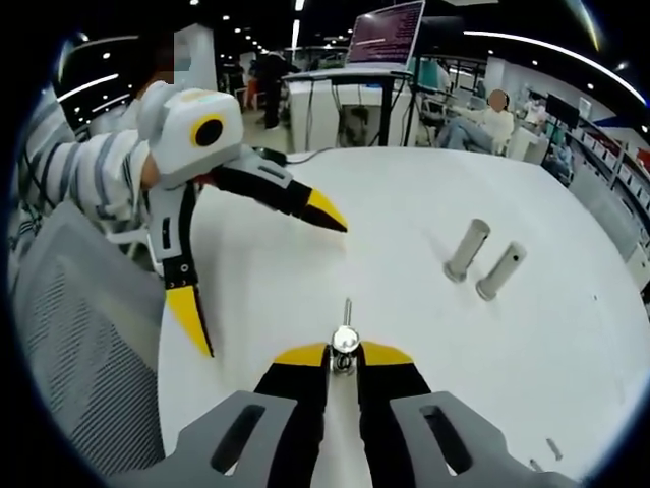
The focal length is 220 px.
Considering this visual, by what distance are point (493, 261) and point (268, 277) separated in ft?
0.812

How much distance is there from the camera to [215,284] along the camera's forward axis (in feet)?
0.617

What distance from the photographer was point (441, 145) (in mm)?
1776

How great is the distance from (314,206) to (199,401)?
19.1cm

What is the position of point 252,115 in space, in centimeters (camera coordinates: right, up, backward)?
(-137.6, 240.5, -337.0)

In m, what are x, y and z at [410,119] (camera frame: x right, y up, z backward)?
(0.692, 1.041, -1.476)

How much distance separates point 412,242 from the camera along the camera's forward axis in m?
0.219

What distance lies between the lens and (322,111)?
1515 mm

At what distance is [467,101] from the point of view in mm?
1836

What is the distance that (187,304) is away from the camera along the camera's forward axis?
0.362 feet

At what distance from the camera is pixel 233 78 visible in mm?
3027

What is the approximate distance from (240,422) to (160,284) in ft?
0.698

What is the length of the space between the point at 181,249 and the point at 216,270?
0.083 metres

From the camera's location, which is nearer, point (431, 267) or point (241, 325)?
point (241, 325)

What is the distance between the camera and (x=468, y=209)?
263 millimetres

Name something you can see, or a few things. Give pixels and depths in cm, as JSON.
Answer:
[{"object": "cotter pin", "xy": [346, 308], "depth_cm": 16.9}]

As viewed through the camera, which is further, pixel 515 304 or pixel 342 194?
pixel 342 194
